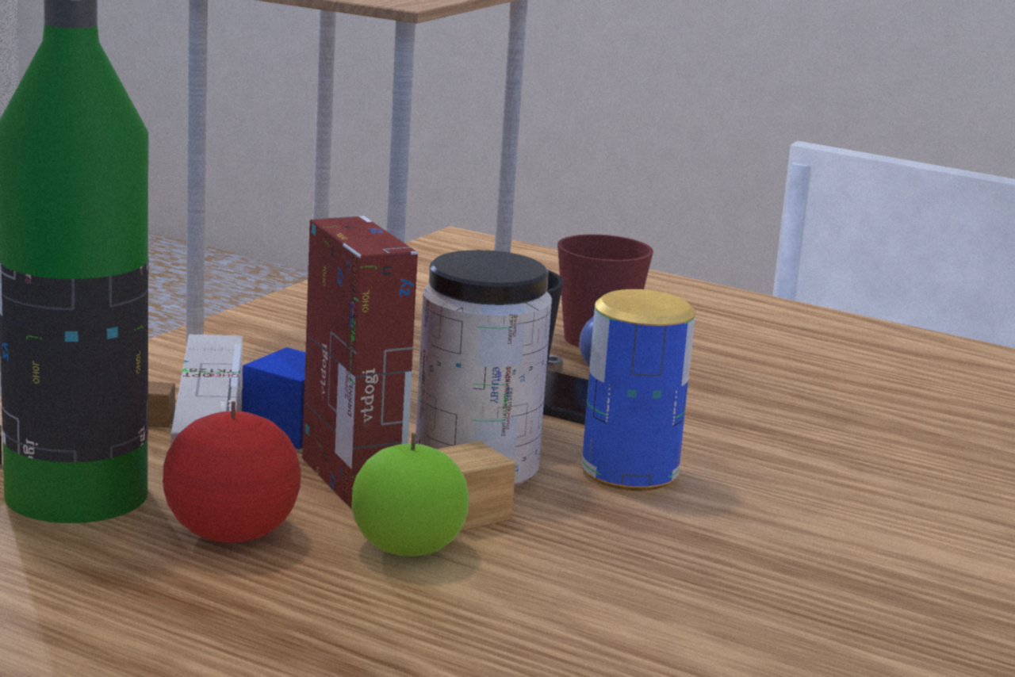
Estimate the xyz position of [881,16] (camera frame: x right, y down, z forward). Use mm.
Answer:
(800, -689, 3851)

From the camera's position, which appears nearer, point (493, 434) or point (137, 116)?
point (137, 116)

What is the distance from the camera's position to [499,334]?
3.730 feet

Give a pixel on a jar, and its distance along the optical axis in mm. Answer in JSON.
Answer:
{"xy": [484, 354], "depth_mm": 1140}

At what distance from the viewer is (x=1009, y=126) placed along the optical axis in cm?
377.0

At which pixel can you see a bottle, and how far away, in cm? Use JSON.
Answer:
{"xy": [74, 281], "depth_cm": 104.2}

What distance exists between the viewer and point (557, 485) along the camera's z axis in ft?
3.919

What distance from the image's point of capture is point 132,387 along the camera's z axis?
1087 millimetres

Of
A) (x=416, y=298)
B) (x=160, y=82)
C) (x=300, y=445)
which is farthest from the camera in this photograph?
(x=160, y=82)

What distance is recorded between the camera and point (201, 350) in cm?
127.8

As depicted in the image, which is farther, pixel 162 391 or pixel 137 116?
pixel 162 391

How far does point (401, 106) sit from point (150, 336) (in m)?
3.070

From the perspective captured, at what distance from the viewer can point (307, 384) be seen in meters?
1.187

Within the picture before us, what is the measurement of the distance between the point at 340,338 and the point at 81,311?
0.164 metres

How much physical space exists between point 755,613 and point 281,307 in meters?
0.610

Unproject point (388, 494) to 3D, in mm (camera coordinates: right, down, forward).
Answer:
(-69, 90, 1045)

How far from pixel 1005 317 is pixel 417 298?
1.294m

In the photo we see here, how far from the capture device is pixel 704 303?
63.19 inches

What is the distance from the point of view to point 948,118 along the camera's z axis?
3.832 metres
